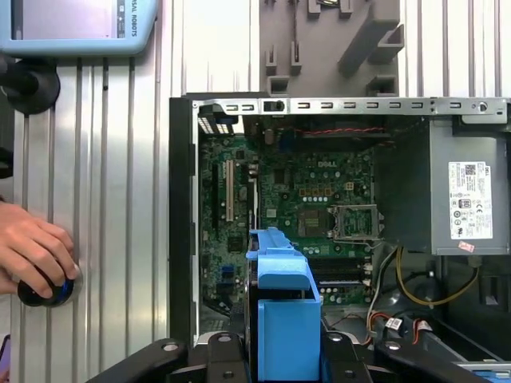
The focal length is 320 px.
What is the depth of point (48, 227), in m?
0.45
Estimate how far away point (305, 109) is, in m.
0.30
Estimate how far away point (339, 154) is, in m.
0.46
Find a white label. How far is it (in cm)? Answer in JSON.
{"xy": [469, 177], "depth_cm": 31.5}
